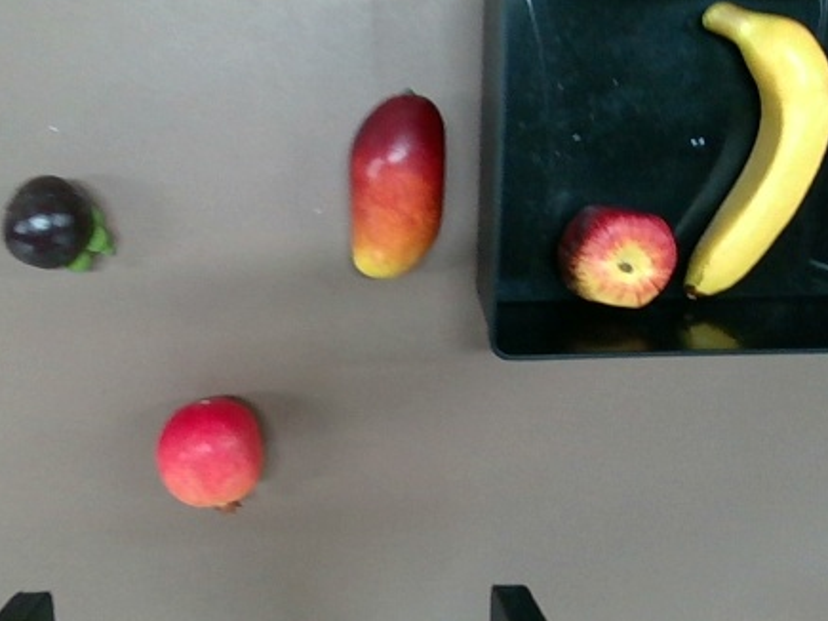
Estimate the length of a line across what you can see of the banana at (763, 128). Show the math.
True size ≈ 16.1 cm
Endpoints: (755, 264), (771, 13)
Size in pixels = √((771 − 755)² + (264 − 13)²) = 252 px
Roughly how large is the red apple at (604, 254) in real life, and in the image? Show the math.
True size ≈ 7.3 cm
Endpoints: (560, 247), (675, 266)
Size in pixels = √((675 − 560)² + (266 − 247)²) = 117 px
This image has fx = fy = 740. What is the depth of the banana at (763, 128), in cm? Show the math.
Depth = focal length × true size / size in pixels = 740 × 16.1 / 252 = 47.3 cm
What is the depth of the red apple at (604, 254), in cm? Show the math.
Depth = focal length × true size / size in pixels = 740 × 7.3 / 117 = 46.2 cm
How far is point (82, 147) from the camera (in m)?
0.52
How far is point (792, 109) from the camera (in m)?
0.47
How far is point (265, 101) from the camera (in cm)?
50.5
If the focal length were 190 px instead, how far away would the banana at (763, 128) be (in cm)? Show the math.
Depth = focal length × true size / size in pixels = 190 × 16.1 / 252 = 12.1 cm
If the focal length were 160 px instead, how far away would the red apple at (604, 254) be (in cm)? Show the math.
Depth = focal length × true size / size in pixels = 160 × 7.3 / 117 = 10.0 cm
